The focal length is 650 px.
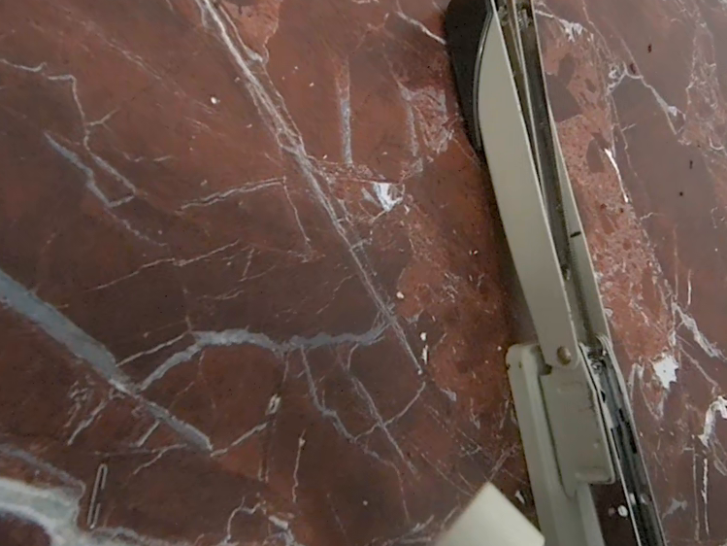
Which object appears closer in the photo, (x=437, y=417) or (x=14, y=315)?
(x=14, y=315)

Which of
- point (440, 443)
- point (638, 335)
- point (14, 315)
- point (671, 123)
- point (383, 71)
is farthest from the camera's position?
point (671, 123)

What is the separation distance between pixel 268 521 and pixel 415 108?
0.475 feet

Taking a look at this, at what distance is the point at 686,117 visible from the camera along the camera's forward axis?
1.271ft

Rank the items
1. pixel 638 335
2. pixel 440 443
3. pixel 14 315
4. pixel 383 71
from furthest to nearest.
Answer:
pixel 638 335, pixel 383 71, pixel 440 443, pixel 14 315

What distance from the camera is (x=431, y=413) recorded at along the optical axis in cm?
21.8

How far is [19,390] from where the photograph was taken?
0.486ft

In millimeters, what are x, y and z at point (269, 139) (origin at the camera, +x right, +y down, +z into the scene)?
(-29, -39, 201)

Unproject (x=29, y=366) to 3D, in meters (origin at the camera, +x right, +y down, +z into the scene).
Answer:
(-0.075, 0.019, 0.150)

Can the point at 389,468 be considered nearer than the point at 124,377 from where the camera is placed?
No

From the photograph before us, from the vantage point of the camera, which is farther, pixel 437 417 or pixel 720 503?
pixel 720 503

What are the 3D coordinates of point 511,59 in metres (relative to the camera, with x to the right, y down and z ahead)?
(0.056, -0.076, 0.244)

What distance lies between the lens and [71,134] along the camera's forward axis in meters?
0.166

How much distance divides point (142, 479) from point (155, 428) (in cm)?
1.1

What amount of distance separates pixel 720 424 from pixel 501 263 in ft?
0.536

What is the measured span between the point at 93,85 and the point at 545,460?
0.186 m

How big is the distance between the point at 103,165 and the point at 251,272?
4.8cm

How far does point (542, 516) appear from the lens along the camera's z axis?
23.7 cm

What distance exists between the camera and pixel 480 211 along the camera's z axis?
0.835ft

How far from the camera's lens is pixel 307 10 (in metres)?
0.222

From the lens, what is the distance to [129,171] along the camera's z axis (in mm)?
173

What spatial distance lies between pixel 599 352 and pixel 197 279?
5.72 inches

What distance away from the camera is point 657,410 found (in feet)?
0.978
